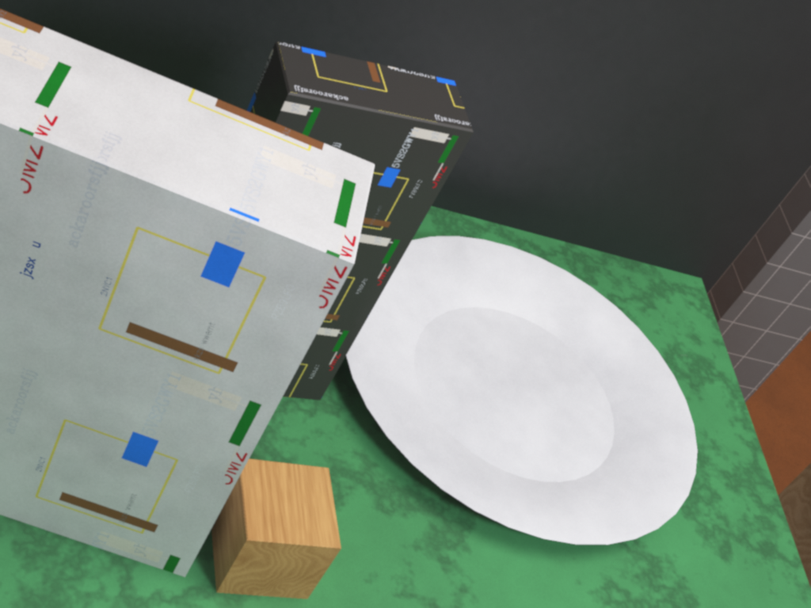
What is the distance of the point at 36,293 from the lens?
451 millimetres

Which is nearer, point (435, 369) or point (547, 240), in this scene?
point (435, 369)

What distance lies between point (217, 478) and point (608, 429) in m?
0.284

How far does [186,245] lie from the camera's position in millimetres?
430

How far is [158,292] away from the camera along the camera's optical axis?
445 mm

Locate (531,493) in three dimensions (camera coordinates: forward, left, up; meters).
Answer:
(0.655, -0.063, -0.095)

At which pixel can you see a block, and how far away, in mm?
(276, 531), 534 mm

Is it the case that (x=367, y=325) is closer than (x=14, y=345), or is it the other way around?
(x=14, y=345)

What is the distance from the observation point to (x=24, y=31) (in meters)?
0.440

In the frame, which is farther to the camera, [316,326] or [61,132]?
[316,326]

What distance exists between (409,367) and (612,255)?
0.218 meters

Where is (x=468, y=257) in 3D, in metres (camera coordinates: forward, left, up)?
(0.760, -0.037, 0.027)

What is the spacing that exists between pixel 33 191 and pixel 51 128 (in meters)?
0.023

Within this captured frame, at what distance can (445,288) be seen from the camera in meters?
0.740

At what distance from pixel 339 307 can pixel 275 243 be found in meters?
0.179

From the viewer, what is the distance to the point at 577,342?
75.9cm

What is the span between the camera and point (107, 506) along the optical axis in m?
0.524

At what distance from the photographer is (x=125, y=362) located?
1.538ft
